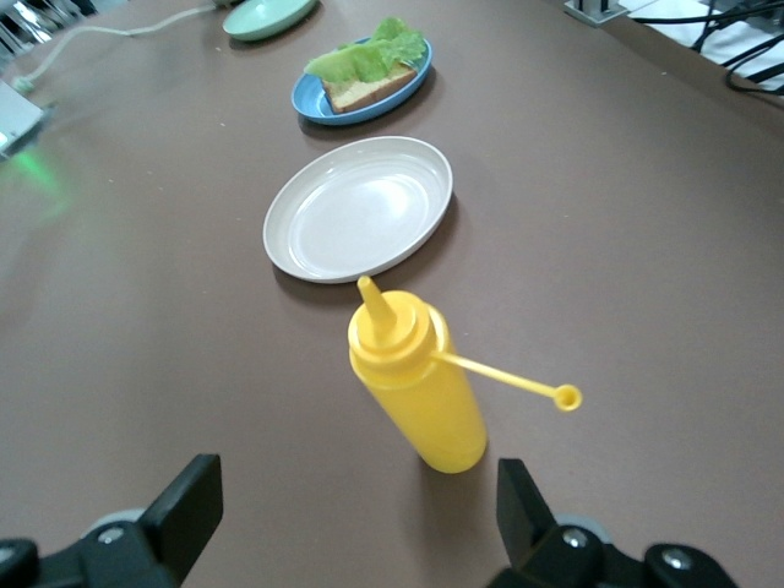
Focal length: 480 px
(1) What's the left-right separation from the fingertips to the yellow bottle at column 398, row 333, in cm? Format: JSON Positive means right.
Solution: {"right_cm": 1.3}
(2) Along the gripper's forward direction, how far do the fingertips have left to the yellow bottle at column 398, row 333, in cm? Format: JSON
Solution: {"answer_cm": 3.9}
